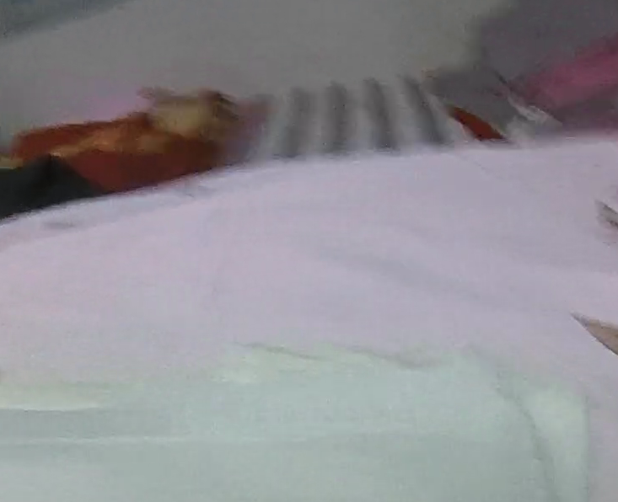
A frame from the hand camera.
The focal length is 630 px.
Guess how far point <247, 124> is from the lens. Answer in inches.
Roughly 62.8 inches
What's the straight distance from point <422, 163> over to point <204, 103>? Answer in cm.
Roughly 105.8 centimetres
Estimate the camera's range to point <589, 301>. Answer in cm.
Roughly 26.8 centimetres
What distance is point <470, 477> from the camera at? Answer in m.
Roughly 0.190 metres
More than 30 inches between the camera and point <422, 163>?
No
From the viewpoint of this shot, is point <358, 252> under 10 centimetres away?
No
